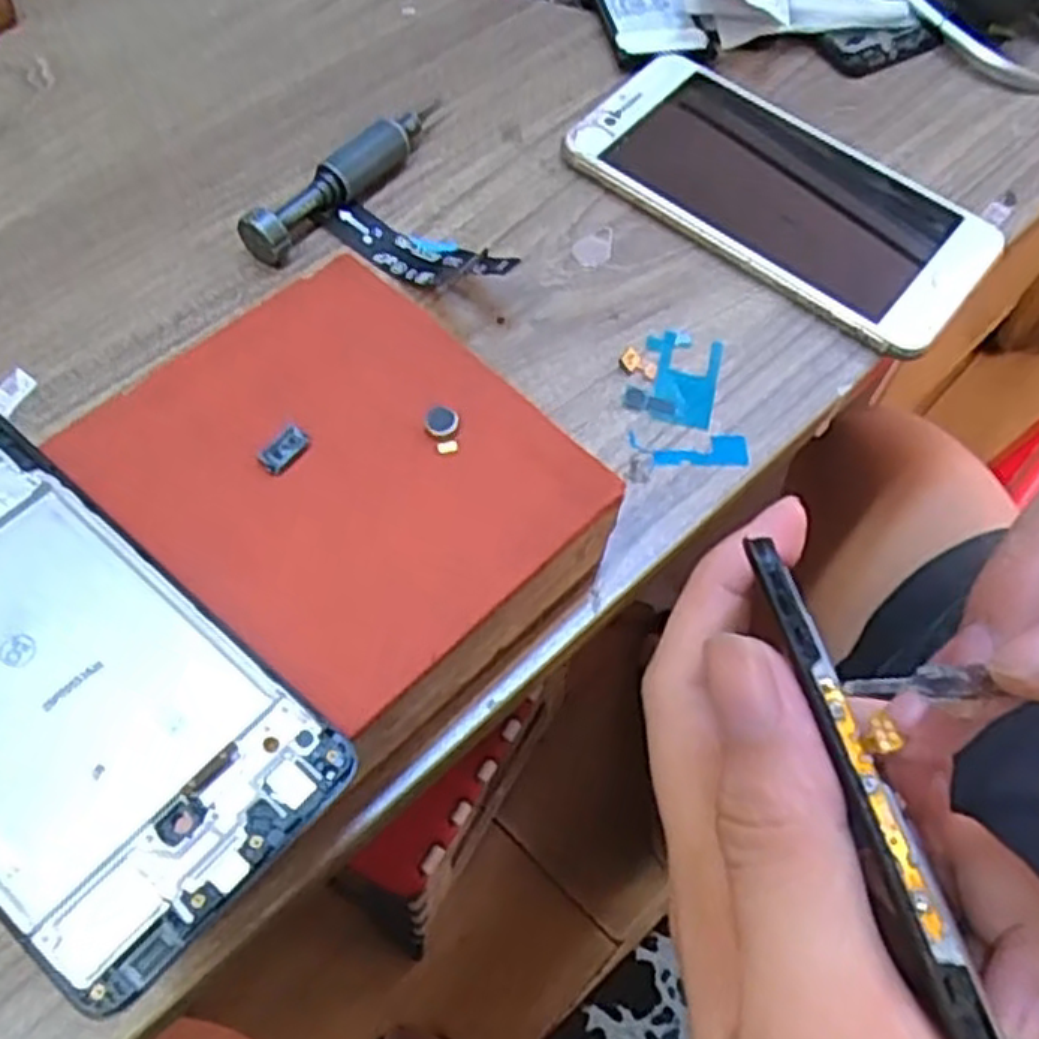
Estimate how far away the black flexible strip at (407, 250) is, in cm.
33.9
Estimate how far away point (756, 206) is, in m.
0.356
